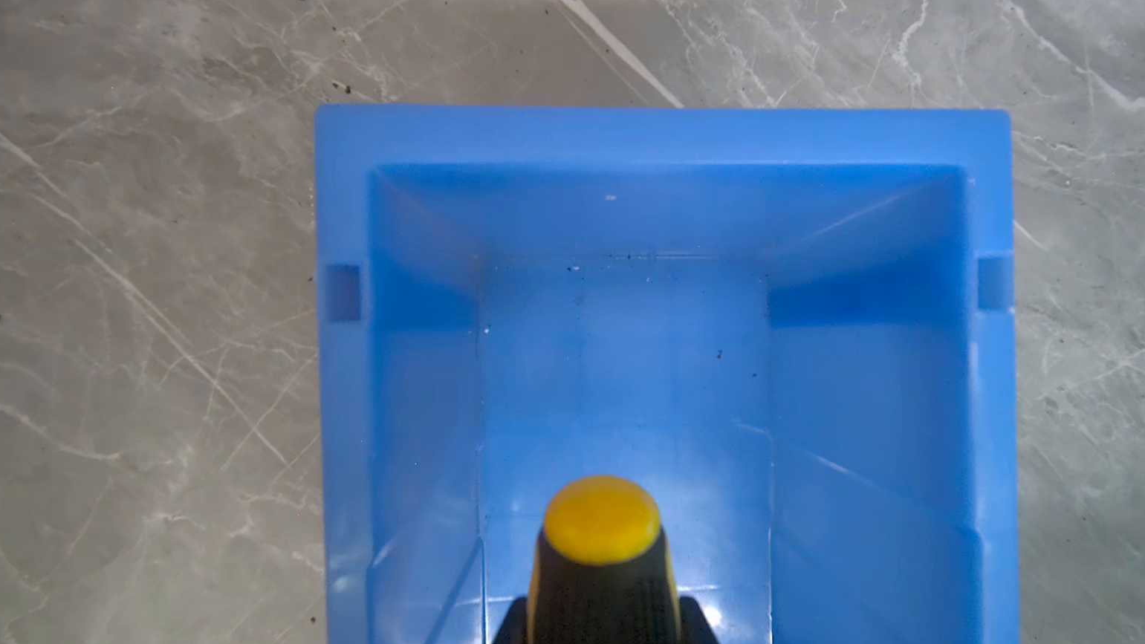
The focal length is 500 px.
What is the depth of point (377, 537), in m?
0.11
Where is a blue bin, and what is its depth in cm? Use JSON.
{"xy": [704, 304], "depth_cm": 21.6}
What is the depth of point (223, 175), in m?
0.21
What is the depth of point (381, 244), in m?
0.11
